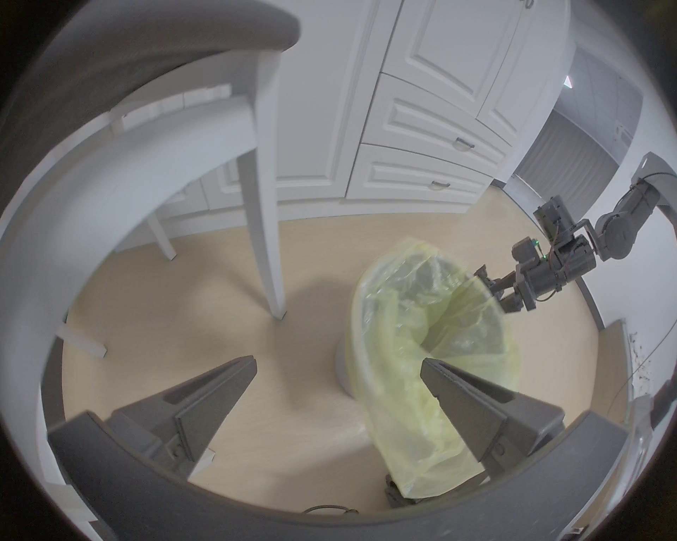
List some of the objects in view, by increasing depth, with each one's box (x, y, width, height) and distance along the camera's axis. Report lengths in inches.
- white cabinet: [362, 74, 148, 101]; 14.6 in
- white cabinet: [156, 180, 52, 39]; 14.8 in
- white cabinet: [347, 144, 145, 67]; 20.3 in

